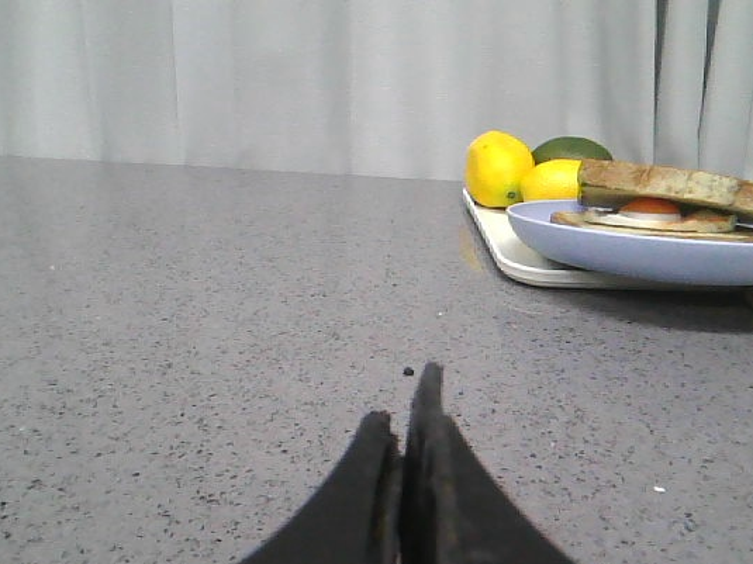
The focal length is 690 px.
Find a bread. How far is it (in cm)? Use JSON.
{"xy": [608, 182], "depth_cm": 46.1}
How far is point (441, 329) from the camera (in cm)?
39.6
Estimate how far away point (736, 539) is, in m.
0.243
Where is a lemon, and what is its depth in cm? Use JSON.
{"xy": [500, 158], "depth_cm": 62.6}
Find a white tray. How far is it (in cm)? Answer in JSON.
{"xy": [515, 259], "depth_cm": 51.2}
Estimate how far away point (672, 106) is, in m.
0.755
